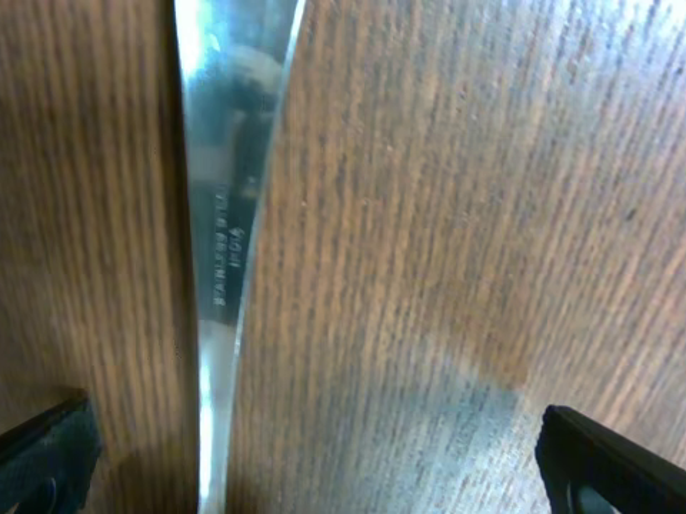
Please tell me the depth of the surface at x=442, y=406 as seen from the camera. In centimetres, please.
That's 10.5 centimetres.
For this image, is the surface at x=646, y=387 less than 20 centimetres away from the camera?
Yes.
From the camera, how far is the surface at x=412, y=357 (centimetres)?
That's 9.8 centimetres.
